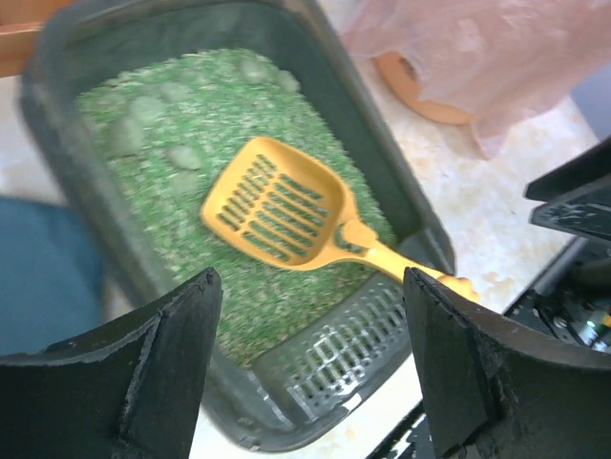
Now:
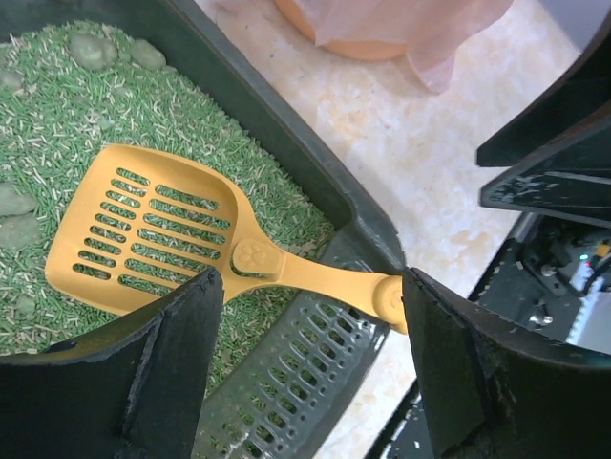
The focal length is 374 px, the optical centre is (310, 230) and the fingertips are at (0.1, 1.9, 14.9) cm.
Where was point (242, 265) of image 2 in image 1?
[348, 237]
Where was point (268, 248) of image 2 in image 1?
[366, 230]
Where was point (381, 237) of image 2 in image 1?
[441, 248]
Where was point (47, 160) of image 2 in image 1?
[214, 137]
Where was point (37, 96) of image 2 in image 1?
[213, 93]
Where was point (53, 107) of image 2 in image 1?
[222, 102]
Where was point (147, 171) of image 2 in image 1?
[277, 161]
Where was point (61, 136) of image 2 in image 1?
[225, 123]
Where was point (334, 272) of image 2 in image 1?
[407, 262]
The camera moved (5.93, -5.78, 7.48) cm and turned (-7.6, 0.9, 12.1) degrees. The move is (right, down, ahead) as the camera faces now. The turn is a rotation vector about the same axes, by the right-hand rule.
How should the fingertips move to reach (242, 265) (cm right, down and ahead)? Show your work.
Same point in image 1: (348, 237)
Lens distortion: small
Corrected for the turn = (348, 237) rotated by (7.6, -0.9, -12.1) degrees = (338, 180)
Parallax in x = 338 − 242 = 96 px
Pixels from centre = 338 − 310 = 28 px
Depth = (focal length × move right − pixels from centre × move ahead) ÷ parallax = (374 × 5.93 − 28 × 7.48) ÷ 96 = (2217.82 − 209.44) ÷ 96 = 2008.38 ÷ 96 = 20.9 cm
Right of the camera = (x − centre x) × depth ÷ focal length = (242 − 310) × 20.9 ÷ 374 = -3.8 cm
Down from the camera = (y − centre y) × depth ÷ focal length = (265 − 230) × 20.9 ÷ 374 = 2.0 cm
Offset = (right, down, depth) − fingertips = (-3.8, 2.0, 20.9) − (0.1, 1.9, 14.9) = (-3.9, 0.1, 6.0) cm
Is that point where the fingertips would close? no
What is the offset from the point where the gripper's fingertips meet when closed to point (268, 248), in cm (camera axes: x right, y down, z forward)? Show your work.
Same point in image 1: (366, 230)
Lens distortion: small
Corrected for the turn = (366, 230) rotated by (7.6, -0.9, -12.1) degrees = (354, 169)
Parallax in x = 354 − 268 = 86 px
Pixels from centre = 354 − 310 = 44 px
Depth = (focal length × move right − pixels from centre × move ahead) ÷ parallax = (374 × 5.93 − 44 × 7.48) ÷ 86 = (2217.82 − 329.12) ÷ 86 = 1888.7 ÷ 86 = 22.0 cm
Right of the camera = (x − centre x) × depth ÷ focal length = (268 − 310) × 22.0 ÷ 374 = -2.5 cm
Down from the camera = (y − centre y) × depth ÷ focal length = (248 − 230) × 22.0 ÷ 374 = 1.1 cm
Offset = (right, down, depth) − fingertips = (-2.5, 1.1, 22.0) − (0.1, 1.9, 14.9) = (-2.6, -0.8, 7.1) cm
Is that point where the fingertips would close? no
